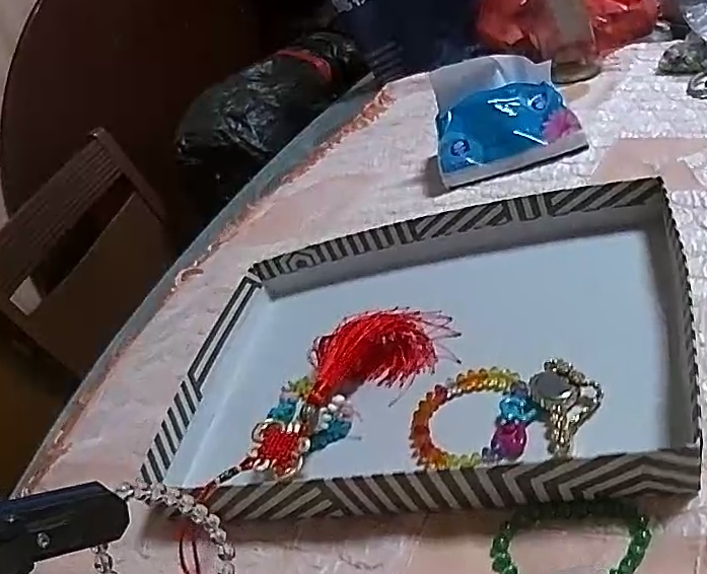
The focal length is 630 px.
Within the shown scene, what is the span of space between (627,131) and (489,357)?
0.305 metres

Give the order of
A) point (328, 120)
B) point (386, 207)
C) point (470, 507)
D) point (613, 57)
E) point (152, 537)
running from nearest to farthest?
1. point (470, 507)
2. point (152, 537)
3. point (386, 207)
4. point (613, 57)
5. point (328, 120)

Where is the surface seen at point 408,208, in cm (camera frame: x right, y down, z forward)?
(4.7, -7.1, 56.7)

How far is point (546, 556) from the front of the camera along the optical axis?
24.4 cm

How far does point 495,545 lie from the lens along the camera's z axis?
0.851ft

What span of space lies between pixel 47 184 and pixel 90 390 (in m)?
0.531

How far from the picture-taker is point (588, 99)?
2.036ft

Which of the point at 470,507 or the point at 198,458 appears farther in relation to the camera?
the point at 198,458

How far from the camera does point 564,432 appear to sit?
0.289 meters

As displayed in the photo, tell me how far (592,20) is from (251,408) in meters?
0.592

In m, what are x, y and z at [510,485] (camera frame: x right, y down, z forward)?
(0.068, 0.086, 0.257)

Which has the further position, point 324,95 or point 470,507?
point 324,95

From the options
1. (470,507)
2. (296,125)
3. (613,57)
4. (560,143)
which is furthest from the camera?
(296,125)

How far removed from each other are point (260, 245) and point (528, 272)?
1.065 ft

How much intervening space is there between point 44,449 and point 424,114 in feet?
1.852

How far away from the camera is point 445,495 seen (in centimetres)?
27.5

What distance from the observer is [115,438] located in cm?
50.0

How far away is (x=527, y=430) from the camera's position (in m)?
0.303

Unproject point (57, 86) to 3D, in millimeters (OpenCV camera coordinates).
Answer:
(-602, -423, 1109)

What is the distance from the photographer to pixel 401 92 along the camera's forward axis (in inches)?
34.03

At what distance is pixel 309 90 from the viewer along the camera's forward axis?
113.0 cm

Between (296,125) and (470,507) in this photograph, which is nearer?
(470,507)

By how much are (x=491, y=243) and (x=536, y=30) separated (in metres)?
0.414
